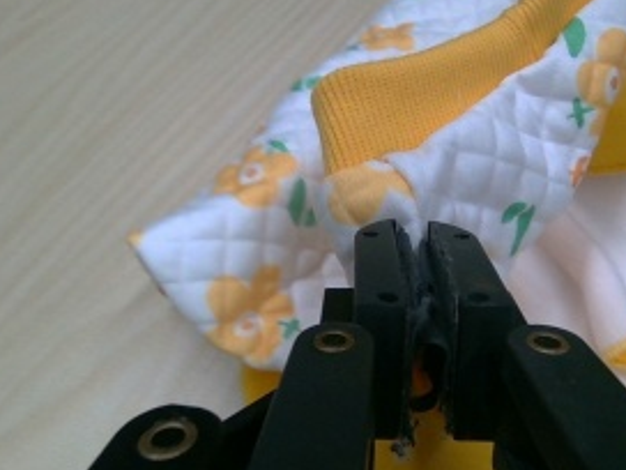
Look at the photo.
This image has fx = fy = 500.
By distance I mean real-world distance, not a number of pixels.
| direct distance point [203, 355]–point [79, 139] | 12.2 cm |
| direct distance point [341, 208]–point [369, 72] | 3.2 cm |
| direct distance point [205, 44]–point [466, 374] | 23.0 cm |
